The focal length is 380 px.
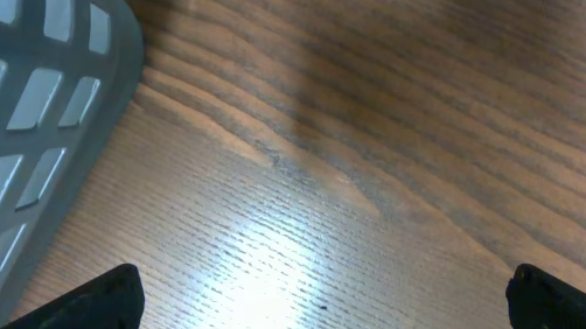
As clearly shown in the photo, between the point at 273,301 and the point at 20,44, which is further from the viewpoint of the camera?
the point at 273,301

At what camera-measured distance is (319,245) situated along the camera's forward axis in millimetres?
197

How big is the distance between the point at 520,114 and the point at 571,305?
0.427 ft

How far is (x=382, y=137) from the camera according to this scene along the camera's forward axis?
0.613ft

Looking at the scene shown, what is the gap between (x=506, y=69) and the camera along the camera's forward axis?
174 millimetres

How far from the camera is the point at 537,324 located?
0.262ft

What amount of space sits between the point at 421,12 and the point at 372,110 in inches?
2.10

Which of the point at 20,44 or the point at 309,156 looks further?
the point at 309,156

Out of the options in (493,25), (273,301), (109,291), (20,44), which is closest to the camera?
(109,291)

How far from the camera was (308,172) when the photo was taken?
0.195 meters

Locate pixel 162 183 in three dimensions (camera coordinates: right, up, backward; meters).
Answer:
(-0.069, -0.010, -0.209)

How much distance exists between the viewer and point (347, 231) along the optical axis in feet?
0.636

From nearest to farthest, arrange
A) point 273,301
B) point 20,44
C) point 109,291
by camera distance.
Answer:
point 109,291 < point 20,44 < point 273,301

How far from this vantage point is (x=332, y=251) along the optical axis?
0.643 feet

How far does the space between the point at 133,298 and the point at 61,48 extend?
90 mm

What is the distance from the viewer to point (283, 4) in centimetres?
19.0

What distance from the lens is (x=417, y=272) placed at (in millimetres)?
189

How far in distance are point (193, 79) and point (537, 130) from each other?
0.573ft

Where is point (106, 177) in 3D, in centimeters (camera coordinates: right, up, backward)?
(-10.1, -0.7, -21.4)

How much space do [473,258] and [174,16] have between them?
0.646 feet

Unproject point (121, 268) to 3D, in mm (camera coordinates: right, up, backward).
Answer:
(-40, -25, -94)

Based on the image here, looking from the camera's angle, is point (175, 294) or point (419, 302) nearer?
point (419, 302)
